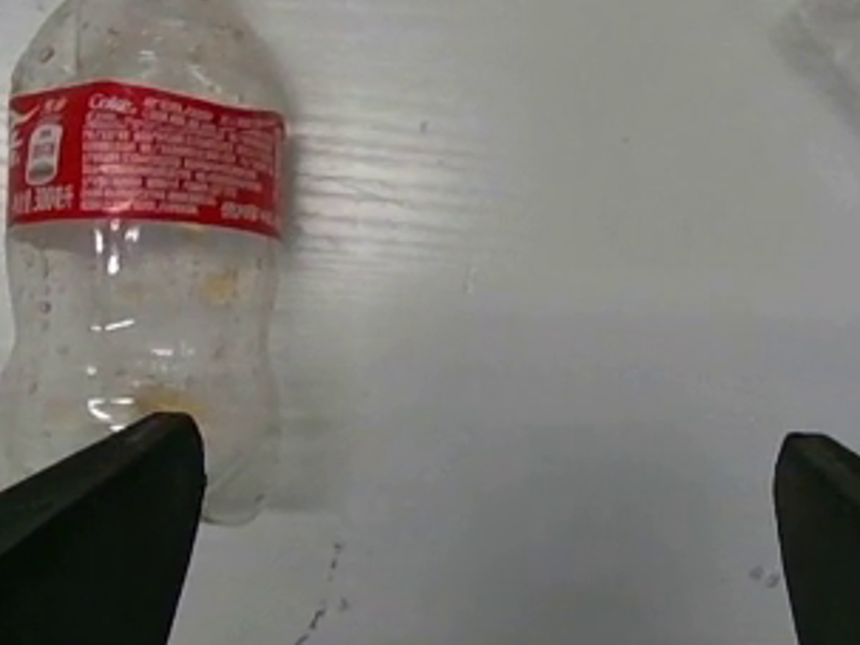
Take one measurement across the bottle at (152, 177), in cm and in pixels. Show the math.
True size ~ 5.8 cm
Endpoints: (9, 172), (282, 182)
Size in pixels = sqrt((282 - 9)**2 + (182 - 172)**2) = 273 px
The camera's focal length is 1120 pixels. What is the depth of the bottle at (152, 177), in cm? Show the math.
Distance from the camera = focal length * true size / size in pixels = 1120 * 5.8 / 273 = 23.8 cm
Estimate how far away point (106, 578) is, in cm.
11.9
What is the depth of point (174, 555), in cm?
14.2
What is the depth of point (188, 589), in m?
0.293
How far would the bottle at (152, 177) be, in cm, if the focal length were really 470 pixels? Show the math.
Distance from the camera = focal length * true size / size in pixels = 470 * 5.8 / 273 = 10.0 cm
